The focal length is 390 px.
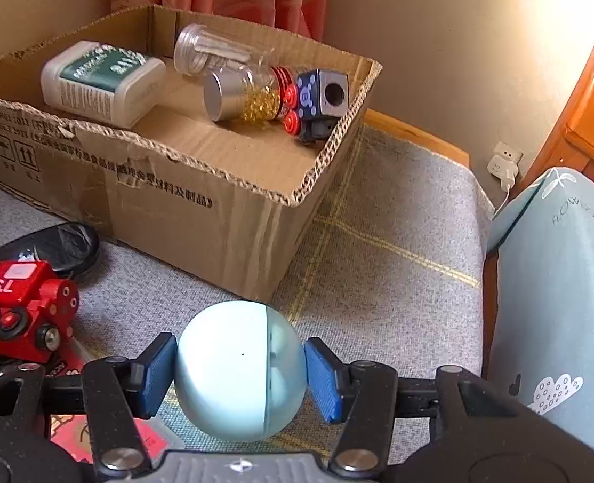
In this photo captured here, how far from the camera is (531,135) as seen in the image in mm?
956

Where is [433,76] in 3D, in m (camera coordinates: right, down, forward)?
(0.378, -0.437, 0.958)

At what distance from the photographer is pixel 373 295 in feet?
0.795

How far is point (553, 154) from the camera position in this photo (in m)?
0.792

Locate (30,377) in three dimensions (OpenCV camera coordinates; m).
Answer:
(-0.058, 0.030, 0.069)

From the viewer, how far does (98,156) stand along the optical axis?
17.3 centimetres

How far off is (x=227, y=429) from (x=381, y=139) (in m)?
0.322

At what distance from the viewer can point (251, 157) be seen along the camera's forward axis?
0.912 ft

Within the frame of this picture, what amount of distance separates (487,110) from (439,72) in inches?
6.62

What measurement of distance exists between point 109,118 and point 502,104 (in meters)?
1.021

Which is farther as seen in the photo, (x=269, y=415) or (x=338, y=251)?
(x=338, y=251)

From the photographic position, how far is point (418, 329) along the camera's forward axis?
231 millimetres

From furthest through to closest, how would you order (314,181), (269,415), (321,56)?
(321,56)
(314,181)
(269,415)

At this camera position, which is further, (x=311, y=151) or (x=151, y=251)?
(x=311, y=151)

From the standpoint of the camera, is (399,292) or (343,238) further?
(343,238)

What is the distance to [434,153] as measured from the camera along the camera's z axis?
1.256 feet

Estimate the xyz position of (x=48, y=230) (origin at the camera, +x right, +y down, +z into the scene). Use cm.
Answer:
(-14.5, -0.7, 20.0)

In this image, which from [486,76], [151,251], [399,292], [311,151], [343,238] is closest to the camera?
[151,251]

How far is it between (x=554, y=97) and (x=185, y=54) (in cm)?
99.2

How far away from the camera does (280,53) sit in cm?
35.5

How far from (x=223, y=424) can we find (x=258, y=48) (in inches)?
13.39

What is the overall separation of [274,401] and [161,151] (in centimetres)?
11.2

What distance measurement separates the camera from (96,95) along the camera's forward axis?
0.243m
